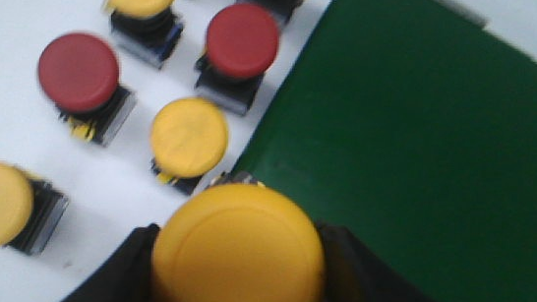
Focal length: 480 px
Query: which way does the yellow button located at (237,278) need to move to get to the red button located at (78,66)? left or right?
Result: left
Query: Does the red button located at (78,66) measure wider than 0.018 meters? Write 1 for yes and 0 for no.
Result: 1
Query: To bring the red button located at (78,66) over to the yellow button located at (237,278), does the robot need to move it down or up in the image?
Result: down
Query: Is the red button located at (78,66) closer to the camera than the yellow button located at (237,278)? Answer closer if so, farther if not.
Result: farther
